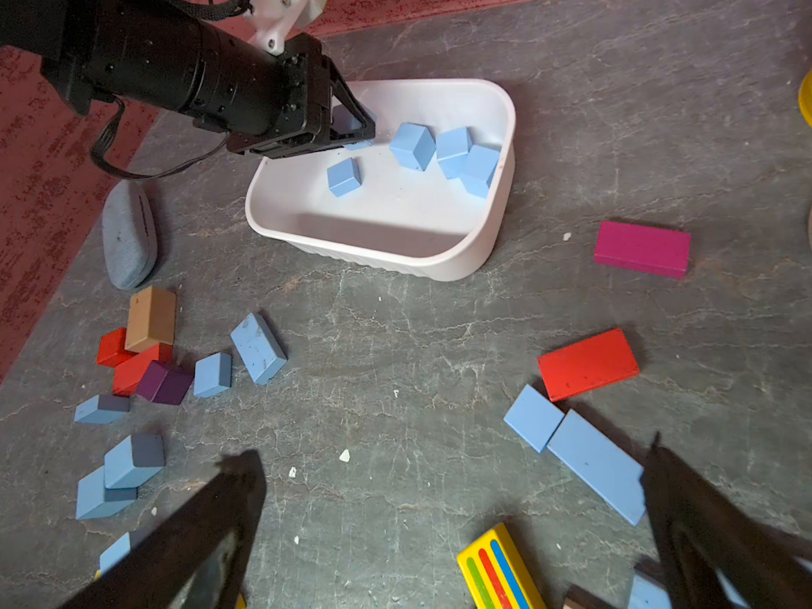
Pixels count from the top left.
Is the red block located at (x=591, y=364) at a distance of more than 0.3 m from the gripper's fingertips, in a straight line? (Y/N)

N

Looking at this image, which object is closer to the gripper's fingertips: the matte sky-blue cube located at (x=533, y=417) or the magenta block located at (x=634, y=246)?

the matte sky-blue cube

